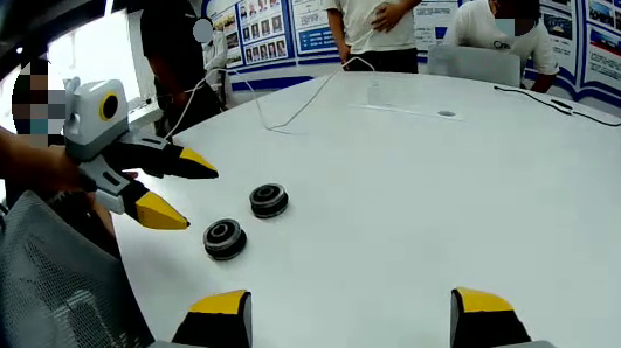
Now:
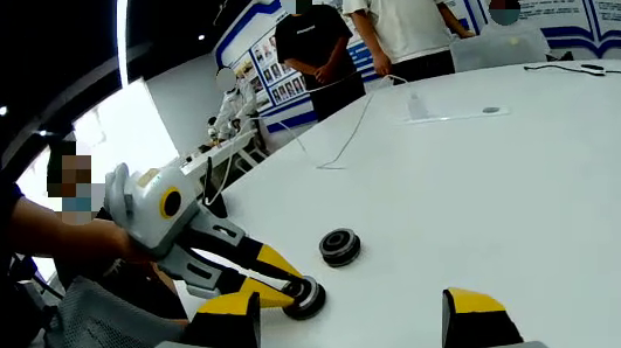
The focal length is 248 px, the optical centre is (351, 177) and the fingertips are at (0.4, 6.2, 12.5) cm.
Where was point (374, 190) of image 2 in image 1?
[313, 158]
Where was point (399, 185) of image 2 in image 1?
[337, 158]
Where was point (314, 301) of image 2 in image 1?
[233, 244]
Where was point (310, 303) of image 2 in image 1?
[229, 244]
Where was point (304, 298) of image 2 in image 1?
[225, 239]
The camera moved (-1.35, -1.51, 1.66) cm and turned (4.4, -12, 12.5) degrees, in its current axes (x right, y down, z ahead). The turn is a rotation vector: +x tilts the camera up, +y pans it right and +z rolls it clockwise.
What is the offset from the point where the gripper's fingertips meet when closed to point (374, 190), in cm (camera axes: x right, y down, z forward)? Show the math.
Same point in image 1: (313, 158)
Lens distortion: small
With the camera's turn undone = (313, 158) rotated by (-4.4, 12, -12.5) degrees = (364, 180)
Shift in x = 364 - 374 = -10 px
Pixels from centre = 364 - 351 = 13 px
Depth = (focal length * move right - pixels from centre * move ahead) / shift = (248 * (-1.35) - 13 * 1.66) / (-10) = (-334.8 - 21.58) / (-10) = -356.38 / (-10) = 35.6 cm
Right of the camera: about 3.4 cm
Down from the camera: about 2.0 cm
From the fingertips = (right, down, depth) - fingertips = (3.4, 2.0, 35.6) - (0.4, 6.2, 12.5) = (3.0, -4.2, 23.1) cm
Is that point where the fingertips would close? no
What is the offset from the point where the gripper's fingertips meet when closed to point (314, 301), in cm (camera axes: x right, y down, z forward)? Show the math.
Same point in image 1: (233, 244)
Lens distortion: too large to triangulate
Depth by eye: about 19.3 cm
Right of the camera: about -3.1 cm
Down from the camera: about 10.7 cm
From the fingertips = (right, down, depth) - fingertips = (-3.1, 10.7, 19.3) - (0.4, 6.2, 12.5) = (-3.5, 4.5, 6.8) cm
Is that point where the fingertips would close? no
